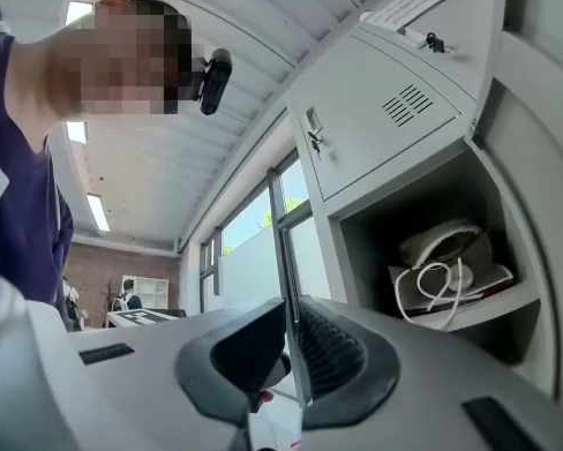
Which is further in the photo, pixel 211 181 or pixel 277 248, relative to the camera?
pixel 211 181

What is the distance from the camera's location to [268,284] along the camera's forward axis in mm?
1646

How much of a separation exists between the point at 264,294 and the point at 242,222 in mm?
1086

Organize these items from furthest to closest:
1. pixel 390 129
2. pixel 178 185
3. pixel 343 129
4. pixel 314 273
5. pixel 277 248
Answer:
pixel 178 185 → pixel 277 248 → pixel 314 273 → pixel 343 129 → pixel 390 129

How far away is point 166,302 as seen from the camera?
3369 mm

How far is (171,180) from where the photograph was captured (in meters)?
2.206

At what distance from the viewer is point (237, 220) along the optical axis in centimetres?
256.2

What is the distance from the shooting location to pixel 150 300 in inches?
125.62

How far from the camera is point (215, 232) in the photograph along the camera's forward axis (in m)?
3.041

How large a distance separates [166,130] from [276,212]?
146.1 cm

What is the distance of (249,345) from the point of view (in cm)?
7.8

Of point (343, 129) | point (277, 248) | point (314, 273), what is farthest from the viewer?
point (277, 248)

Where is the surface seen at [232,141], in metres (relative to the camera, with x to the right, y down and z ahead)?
(-0.565, -0.942, 1.812)

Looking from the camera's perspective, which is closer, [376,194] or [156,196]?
[376,194]

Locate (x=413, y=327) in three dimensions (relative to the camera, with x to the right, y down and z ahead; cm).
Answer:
(5.9, 4.8, 6.2)

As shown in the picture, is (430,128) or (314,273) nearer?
(430,128)

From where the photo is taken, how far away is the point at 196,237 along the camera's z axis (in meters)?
3.292

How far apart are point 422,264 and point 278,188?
5.307ft

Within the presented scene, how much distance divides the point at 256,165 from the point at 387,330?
74.98 inches

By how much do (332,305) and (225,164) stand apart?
2.171 metres

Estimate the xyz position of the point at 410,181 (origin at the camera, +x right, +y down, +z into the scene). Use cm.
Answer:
(18.6, -6.1, 21.1)

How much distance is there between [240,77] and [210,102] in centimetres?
145.4

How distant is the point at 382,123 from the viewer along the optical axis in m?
0.230
